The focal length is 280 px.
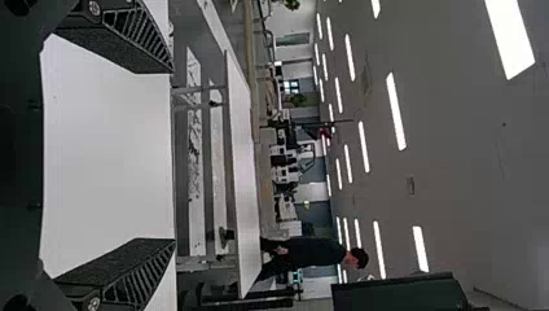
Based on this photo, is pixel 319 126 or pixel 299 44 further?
pixel 299 44

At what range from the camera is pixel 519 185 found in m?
2.122

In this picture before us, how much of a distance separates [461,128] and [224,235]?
2.962m

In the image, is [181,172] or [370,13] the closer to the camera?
[181,172]

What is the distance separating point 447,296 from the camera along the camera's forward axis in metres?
1.555

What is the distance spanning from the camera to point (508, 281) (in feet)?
7.702

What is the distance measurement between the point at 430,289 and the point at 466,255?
69.37 inches

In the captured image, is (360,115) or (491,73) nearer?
(491,73)

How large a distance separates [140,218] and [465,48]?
313.3 centimetres

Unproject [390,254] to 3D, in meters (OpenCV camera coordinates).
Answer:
(2.206, 1.986, 5.539)

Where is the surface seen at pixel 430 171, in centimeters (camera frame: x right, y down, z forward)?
(193.2, 22.2, 356.7)

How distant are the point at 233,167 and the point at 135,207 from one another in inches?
31.84

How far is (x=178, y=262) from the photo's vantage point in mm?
1710

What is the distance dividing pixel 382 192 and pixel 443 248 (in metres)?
2.388

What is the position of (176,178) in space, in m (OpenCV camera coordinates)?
(-0.876, 0.205, 2.411)

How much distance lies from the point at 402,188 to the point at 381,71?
2.134 meters

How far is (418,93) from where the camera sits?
12.157ft

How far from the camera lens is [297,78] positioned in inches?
349.35

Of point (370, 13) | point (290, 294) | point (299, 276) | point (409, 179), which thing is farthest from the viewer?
point (299, 276)

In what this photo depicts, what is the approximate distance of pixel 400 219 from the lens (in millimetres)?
4806

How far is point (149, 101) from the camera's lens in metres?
0.595

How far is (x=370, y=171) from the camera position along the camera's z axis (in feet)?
21.176

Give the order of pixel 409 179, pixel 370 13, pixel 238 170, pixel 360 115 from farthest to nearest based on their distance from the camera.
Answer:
pixel 360 115 → pixel 370 13 → pixel 409 179 → pixel 238 170
